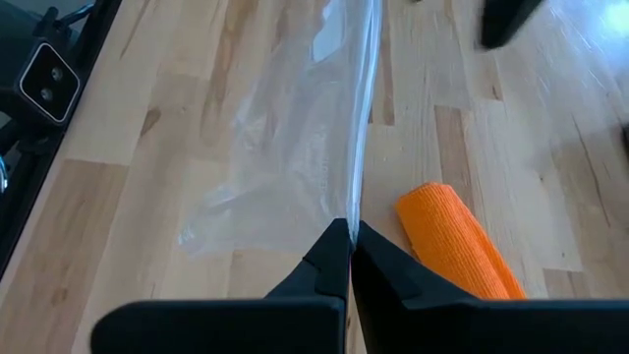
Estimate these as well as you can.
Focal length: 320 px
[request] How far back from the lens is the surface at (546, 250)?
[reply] I'd say 28.5 centimetres.
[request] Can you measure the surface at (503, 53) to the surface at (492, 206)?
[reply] Roughly 20.7 centimetres.
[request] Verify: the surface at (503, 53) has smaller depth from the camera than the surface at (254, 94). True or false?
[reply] false
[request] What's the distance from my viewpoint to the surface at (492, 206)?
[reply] It's about 29.2 centimetres away.
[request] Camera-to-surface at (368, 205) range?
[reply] 26.8 centimetres or so.
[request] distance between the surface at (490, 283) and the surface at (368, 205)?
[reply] Just about 10.5 centimetres.
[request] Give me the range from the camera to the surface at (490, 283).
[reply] The camera is 21.4 centimetres from the surface at (490, 283).
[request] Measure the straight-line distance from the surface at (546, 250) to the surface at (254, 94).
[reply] I get 30.1 centimetres.
